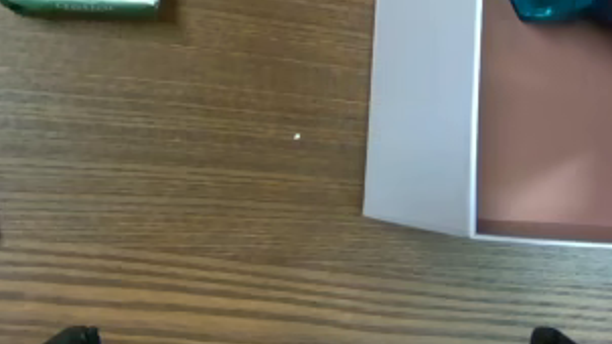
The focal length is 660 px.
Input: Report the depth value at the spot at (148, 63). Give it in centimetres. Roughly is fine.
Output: The camera is 27 centimetres from the spot at (148, 63).
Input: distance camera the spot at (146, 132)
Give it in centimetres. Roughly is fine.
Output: Maybe 27 centimetres.
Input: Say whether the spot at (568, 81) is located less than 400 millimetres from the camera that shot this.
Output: Yes.
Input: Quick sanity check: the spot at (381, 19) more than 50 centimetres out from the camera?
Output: No.
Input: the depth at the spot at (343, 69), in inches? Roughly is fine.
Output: I'd say 11 inches.
